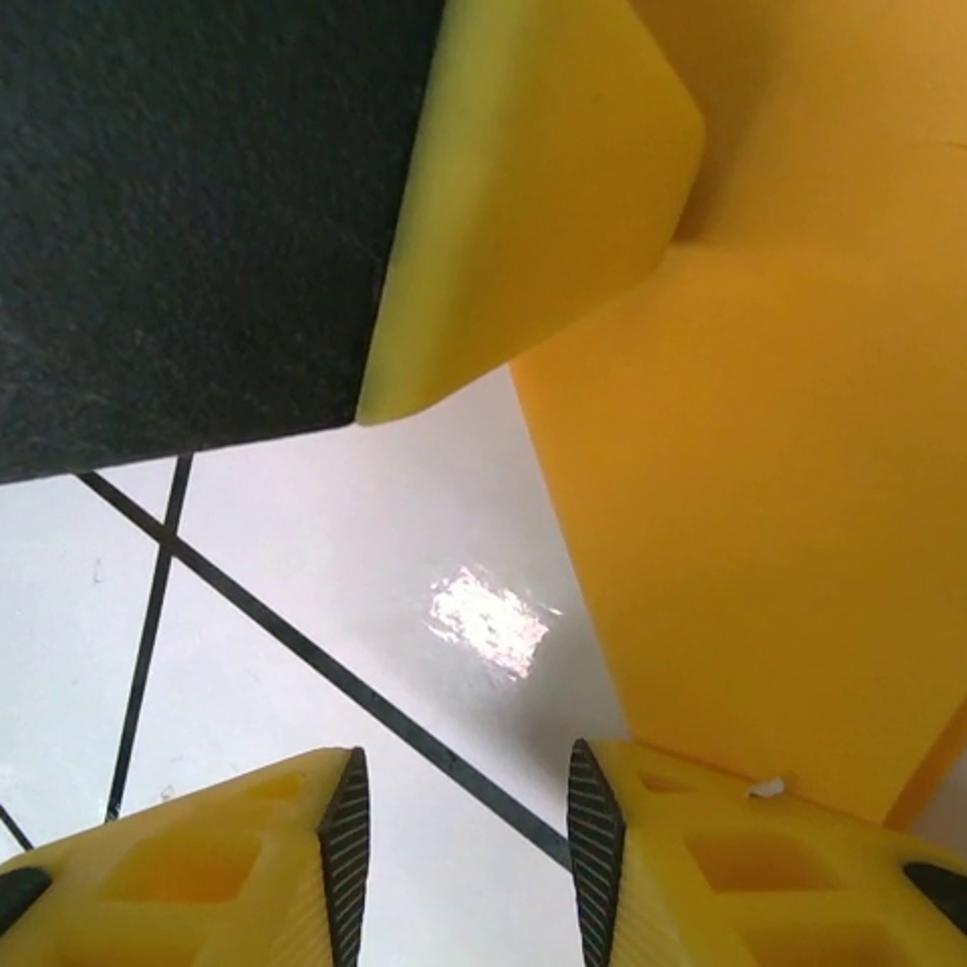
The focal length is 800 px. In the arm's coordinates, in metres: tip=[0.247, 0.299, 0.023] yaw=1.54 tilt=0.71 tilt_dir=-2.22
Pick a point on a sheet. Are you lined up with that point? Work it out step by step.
Sheet: at (816, 506)
Going straight down, the gripper lands at: (529, 747)
Error right in the image ≈ 0.035 m
Error up in the image ≈ 0.033 m
Image right, in the arm's axes = (cos(yaw), sin(yaw)) = (cos(1.54), sin(1.54)) = (0.031, 1.000)
Image up, in the arm's axes = (-sin(yaw), cos(yaw)) = (-1.000, 0.031)
Move = error right * image right + error up * image up = 0.035 * (0.031, 1.000) + 0.033 * (-1.000, 0.031) = (-0.032, 0.036) m
Target = tip + move = (0.247, 0.299) + (-0.032, 0.036) = (0.215, 0.335) m
Distance to move = sqrt((-0.032)^2 + 0.036^2) = 0.048 m
Lined up (within 0.02 m)? 0.048 >= 0.02, so no
